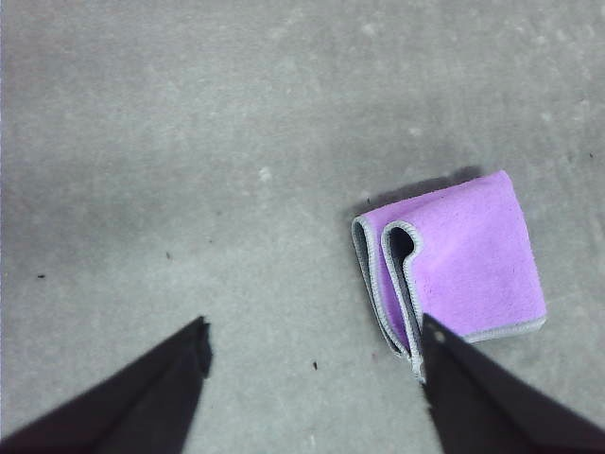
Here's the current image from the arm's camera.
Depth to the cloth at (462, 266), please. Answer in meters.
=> 0.321 m.
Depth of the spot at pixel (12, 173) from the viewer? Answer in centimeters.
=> 26.7 cm.
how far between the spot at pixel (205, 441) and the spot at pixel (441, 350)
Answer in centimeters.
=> 22.7 cm.
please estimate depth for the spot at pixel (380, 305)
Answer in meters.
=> 0.304 m.
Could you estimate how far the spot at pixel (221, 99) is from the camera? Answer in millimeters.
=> 309 mm.
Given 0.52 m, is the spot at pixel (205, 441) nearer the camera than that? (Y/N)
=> Y.
